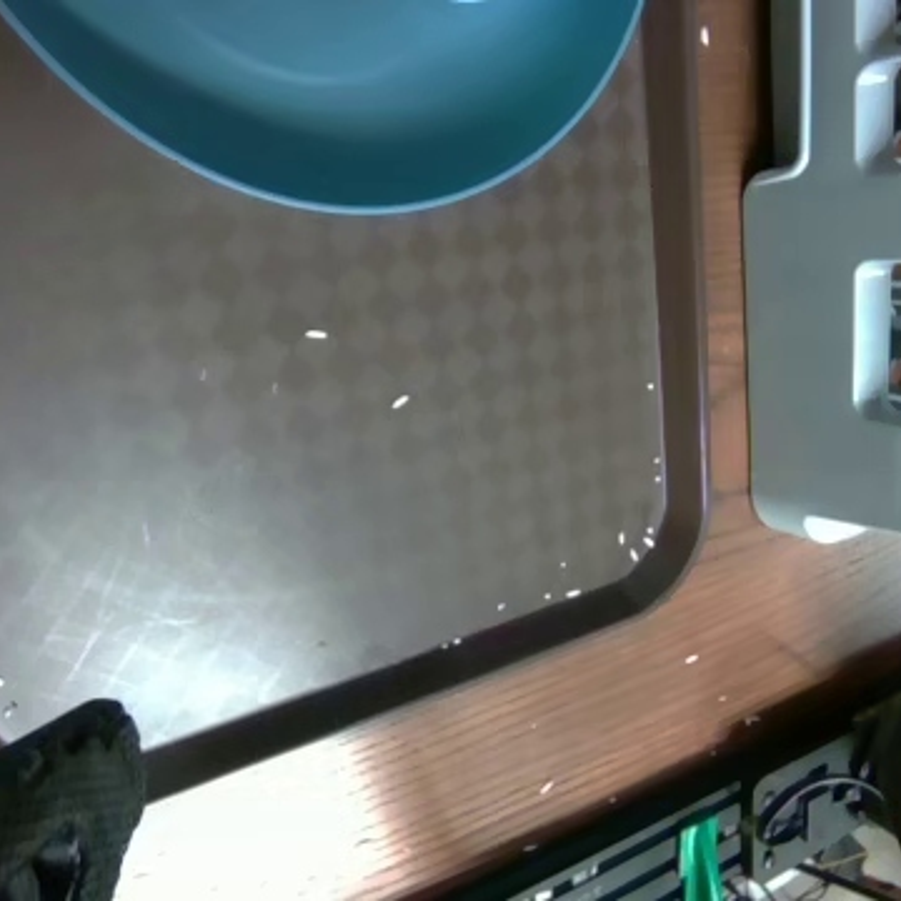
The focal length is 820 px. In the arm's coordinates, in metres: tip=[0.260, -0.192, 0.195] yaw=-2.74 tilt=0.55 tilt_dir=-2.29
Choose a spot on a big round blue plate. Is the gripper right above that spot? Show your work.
Big round blue plate: at (344, 103)
Spot straight below the gripper: (203, 431)
Error right in the image ≈ 0.049 m
Error up in the image ≈ 0.105 m
Image right, in the arm's axes = (cos(yaw), sin(yaw)) = (cos(-2.74), sin(-2.74)) = (-0.920, -0.391)
Image up, in the arm's axes = (-sin(yaw), cos(yaw)) = (0.391, -0.920)
Move = error right × image right + error up × image up = 0.049 × (-0.920, -0.391) + 0.105 × (0.391, -0.920) = (-0.004, -0.116) m
Target = tip + move = (0.260, -0.192) + (-0.004, -0.116) = (0.256, -0.308) m
Length of the move = √((-0.004)² + (-0.116)²) = 0.116 m
Lined up (within 0.02 m)? 0.116 ≥ 0.02, so no
